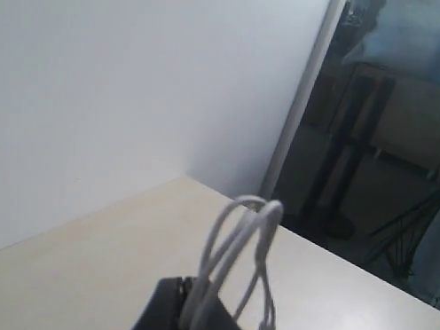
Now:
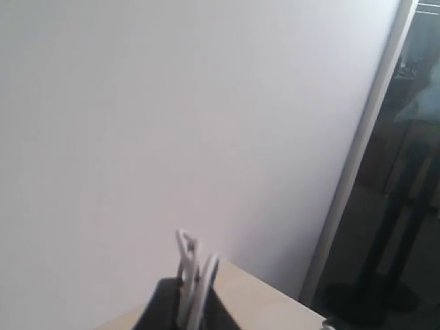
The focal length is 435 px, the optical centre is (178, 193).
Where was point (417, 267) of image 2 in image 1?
[354, 201]
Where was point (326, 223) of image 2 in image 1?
[278, 147]
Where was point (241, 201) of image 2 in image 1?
[200, 112]
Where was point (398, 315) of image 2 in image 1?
[336, 242]
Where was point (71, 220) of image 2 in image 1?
[26, 105]
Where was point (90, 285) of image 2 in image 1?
[47, 181]
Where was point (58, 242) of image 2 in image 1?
[12, 129]
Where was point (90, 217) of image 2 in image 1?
[46, 106]
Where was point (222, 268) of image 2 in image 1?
[179, 181]
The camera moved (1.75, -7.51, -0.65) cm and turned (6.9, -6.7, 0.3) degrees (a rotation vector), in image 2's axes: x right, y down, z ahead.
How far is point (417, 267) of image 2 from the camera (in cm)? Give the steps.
Same point in image 1: (354, 201)
Lens distortion: small
Without the rotation = (354, 201) rotated by (-6.9, 6.7, -0.3) degrees = (419, 255)
Disparity in y = 255 - 267 = -12 px
Pixels from centre = 255 - 193 = 62 px
Depth = (focal length * move down - pixels from centre * move ahead) / disparity = (435 * (-7.51) - 62 * (-0.65)) / (-12) = (-3266.85 - (-40.3)) / (-12) = -3226.55 / (-12) = 268.9 cm
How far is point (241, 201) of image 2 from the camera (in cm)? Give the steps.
Same point in image 1: (200, 112)
Lens distortion: small
Without the rotation = (200, 112) rotated by (-6.9, 6.7, -0.3) degrees = (251, 164)
Disparity in y = 164 - 201 = -37 px
Pixels from centre = 164 - 193 = -29 px
Depth = (focal length * move down - pixels from centre * move ahead) / disparity = (435 * (-7.51) - (-29) * (-0.65)) / (-37) = (-3266.85 - 18.85) / (-37) = -3285.7 / (-37) = 88.8 cm
